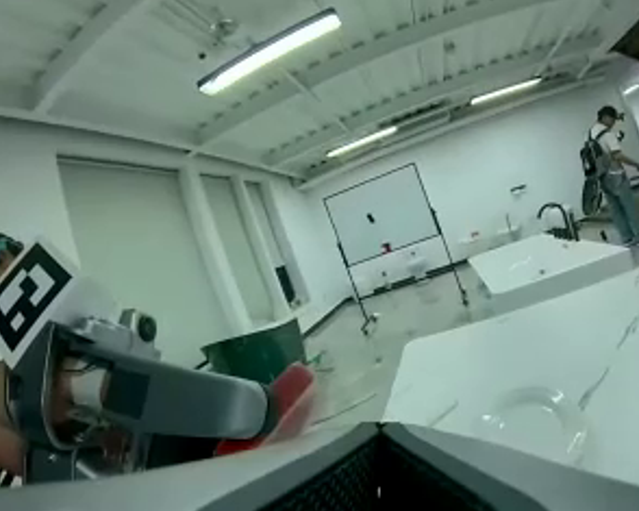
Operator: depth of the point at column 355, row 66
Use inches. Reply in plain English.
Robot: The camera is separated from the point at column 355, row 66 by 127.7 inches.
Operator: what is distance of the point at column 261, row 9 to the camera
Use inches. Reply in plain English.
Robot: Measured from the camera, the point at column 261, row 9 is 91.7 inches away.
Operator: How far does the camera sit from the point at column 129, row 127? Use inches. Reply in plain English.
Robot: From the lens, the point at column 129, row 127 is about 126.2 inches away.
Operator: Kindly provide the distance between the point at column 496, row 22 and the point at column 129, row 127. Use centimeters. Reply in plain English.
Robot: The 3D distance between the point at column 496, row 22 and the point at column 129, row 127 comes to 432.2 centimeters.
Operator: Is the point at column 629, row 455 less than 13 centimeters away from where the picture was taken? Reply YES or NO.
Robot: NO
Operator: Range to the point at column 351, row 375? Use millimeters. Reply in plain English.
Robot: Seen from the camera, the point at column 351, row 375 lies at a depth of 2912 millimeters.
